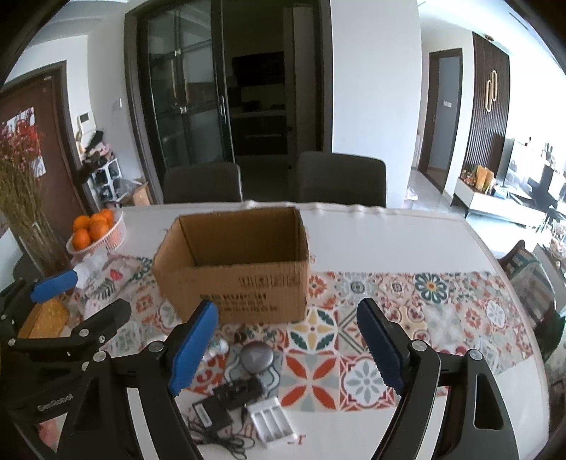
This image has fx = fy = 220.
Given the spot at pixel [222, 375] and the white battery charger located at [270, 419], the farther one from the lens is the spot at pixel [222, 375].
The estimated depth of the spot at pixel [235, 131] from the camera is 121.7 inches.
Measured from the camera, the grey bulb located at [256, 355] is 11.9 inches away.
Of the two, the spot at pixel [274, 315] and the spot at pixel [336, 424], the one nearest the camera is the spot at pixel [336, 424].
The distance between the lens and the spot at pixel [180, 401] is 10.0 inches.
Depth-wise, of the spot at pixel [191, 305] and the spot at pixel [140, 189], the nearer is the spot at pixel [191, 305].
